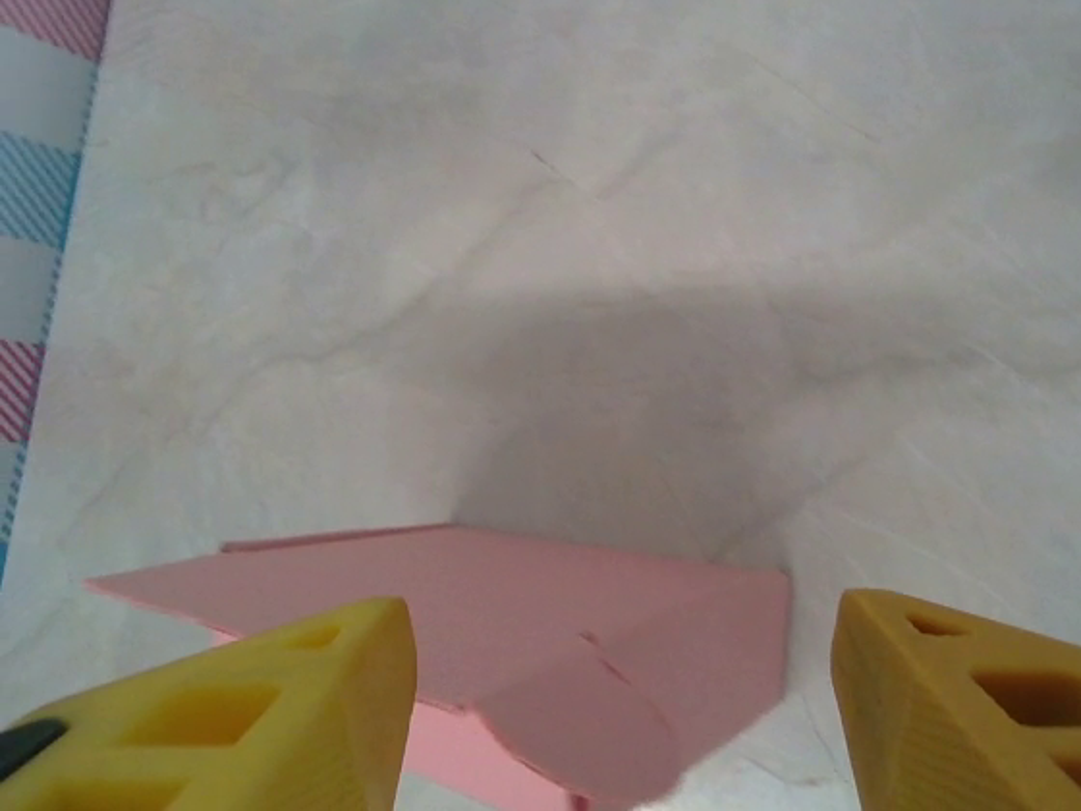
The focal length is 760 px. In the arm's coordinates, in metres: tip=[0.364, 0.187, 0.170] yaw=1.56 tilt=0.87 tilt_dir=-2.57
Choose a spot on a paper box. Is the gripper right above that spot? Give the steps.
Paper box: at (585, 671)
Spot straight below the gripper: (912, 570)
Offset right in the picture ≈ -0.042 m
Offset up in the picture ≈ -0.015 m
Picture right, in the arm's axes = (cos(yaw), sin(yaw)) = (cos(1.56), sin(1.56)) = (0.011, 1.000)
Picture up, in the arm's axes = (-sin(yaw), cos(yaw)) = (-1.000, 0.011)
Move = offset right * picture right + offset up * picture up = -0.042 * (0.011, 1.000) + (-0.015) * (-1.000, 0.011) = (0.015, -0.042) m
Goal = tip + move = (0.364, 0.187) + (0.015, -0.042) = (0.379, 0.145) m
Distance to move = sqrt(0.015^2 + (-0.042)^2) = 0.045 m
Lined up (within 0.02 m)? 0.045 >= 0.02, so no
